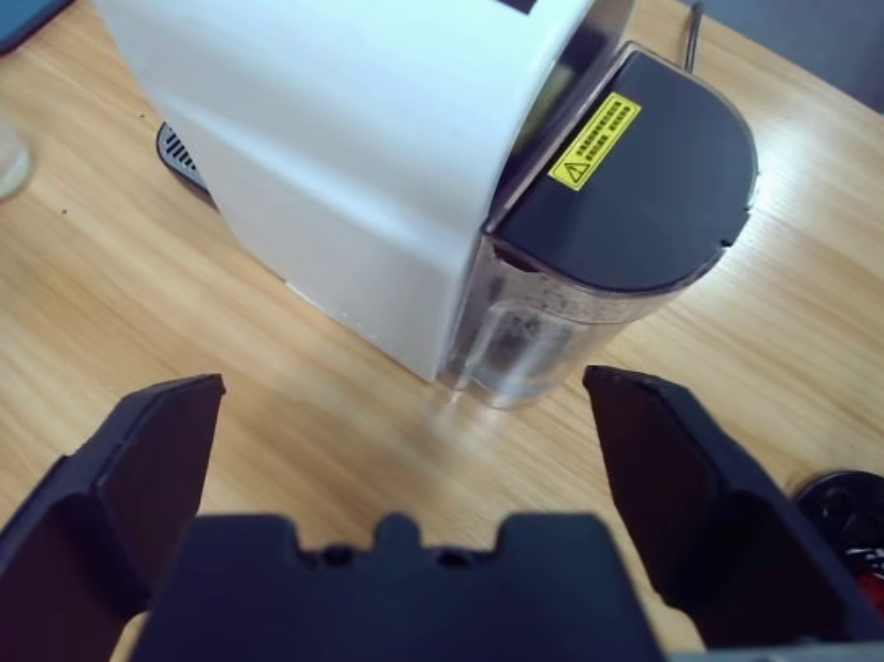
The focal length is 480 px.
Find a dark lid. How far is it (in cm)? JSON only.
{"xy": [663, 170], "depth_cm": 16.7}
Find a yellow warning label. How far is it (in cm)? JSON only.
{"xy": [579, 162], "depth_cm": 16.8}
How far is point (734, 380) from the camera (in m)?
0.33
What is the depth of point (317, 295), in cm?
31.7
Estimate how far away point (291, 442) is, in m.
0.31
